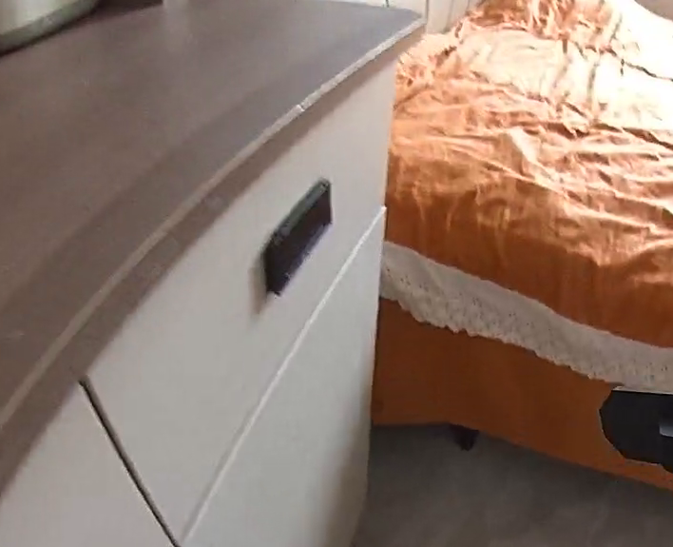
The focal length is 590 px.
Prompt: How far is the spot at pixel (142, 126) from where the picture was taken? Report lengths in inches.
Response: 9.3in

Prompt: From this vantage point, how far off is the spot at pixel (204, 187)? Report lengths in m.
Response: 0.196m

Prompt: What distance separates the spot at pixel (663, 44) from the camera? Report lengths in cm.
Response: 138.3cm

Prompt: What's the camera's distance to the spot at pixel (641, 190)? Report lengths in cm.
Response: 73.0cm

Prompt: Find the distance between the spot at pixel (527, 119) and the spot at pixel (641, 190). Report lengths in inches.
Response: 8.4in

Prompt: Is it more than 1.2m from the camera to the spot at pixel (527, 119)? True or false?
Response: false

